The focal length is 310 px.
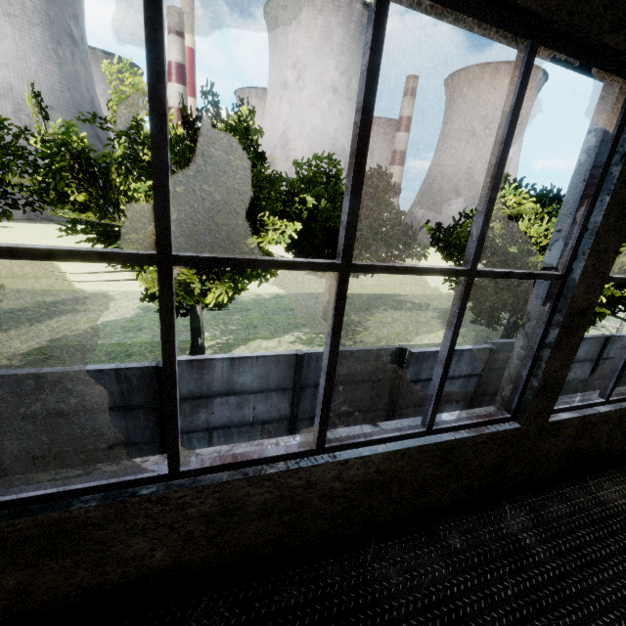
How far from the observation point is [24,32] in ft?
154

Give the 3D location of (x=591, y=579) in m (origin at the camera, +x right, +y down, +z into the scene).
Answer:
(2.20, 2.10, 2.47)

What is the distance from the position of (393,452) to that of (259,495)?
100 centimetres

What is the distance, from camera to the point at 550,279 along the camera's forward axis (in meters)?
2.33

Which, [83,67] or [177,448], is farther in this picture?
[83,67]

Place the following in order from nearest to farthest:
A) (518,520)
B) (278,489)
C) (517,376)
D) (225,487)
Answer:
1. (225,487)
2. (278,489)
3. (517,376)
4. (518,520)

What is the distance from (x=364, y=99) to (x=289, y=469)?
2148 mm

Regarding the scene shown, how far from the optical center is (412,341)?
61.6ft

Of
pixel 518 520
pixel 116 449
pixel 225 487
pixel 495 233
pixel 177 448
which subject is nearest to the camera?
pixel 177 448

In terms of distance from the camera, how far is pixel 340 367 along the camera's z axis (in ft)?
25.7

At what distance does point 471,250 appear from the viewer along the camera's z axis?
2.03 m

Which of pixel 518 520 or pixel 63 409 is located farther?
pixel 63 409

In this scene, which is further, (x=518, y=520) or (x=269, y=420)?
(x=269, y=420)

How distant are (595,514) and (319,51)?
76842 millimetres

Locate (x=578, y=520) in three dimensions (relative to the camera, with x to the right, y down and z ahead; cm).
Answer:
(252, 197, 297)

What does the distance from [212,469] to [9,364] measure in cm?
1516

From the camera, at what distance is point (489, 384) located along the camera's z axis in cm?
999

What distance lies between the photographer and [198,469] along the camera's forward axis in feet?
6.20

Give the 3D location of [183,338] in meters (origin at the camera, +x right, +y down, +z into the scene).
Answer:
(-6.56, 1.31, 15.85)

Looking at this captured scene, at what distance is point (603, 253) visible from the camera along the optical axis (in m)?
2.32

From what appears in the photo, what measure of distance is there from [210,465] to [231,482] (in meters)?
0.17

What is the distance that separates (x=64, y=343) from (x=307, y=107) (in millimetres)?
64990

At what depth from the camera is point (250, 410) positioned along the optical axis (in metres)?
7.41
